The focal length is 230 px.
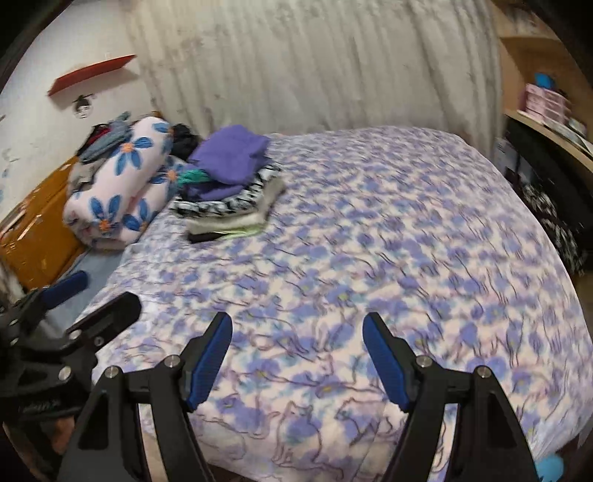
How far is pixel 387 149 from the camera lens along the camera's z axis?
86.5 cm

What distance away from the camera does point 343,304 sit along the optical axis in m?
0.407

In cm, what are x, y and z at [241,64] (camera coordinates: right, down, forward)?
(-35.5, -122.1, 104.0)

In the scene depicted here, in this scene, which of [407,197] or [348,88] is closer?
[407,197]

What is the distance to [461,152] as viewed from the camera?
73.5cm

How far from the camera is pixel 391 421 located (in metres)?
0.227

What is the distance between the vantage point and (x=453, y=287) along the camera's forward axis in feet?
1.211

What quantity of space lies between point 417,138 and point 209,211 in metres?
0.987

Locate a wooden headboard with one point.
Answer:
[40,229]

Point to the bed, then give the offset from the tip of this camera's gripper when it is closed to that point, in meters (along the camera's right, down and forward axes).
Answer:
(389, 241), offset (0.215, -0.070, 0.373)

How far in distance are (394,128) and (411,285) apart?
1.041m

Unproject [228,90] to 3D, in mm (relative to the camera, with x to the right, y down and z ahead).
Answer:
(-456, -1100, 1171)

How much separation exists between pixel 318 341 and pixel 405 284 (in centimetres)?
20.2

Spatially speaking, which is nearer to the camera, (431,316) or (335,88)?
(431,316)

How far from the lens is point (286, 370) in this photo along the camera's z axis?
0.328 m

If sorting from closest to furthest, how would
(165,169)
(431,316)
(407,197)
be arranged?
1. (431,316)
2. (407,197)
3. (165,169)

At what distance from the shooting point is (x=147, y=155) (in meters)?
0.773

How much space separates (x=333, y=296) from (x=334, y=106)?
4.149ft

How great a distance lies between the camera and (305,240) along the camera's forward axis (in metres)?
0.564
